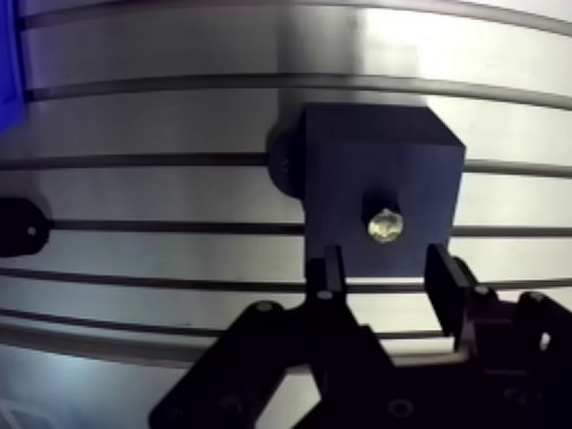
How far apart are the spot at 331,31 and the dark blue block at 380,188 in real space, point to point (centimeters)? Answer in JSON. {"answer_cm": 9.9}
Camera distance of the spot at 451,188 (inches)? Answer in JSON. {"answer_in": 7.7}
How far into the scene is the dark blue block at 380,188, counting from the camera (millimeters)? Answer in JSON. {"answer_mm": 197}
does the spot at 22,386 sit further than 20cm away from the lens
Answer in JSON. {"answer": true}
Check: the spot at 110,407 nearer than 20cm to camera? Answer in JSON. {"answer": false}
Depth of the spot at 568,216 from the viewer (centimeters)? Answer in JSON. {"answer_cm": 27.9}
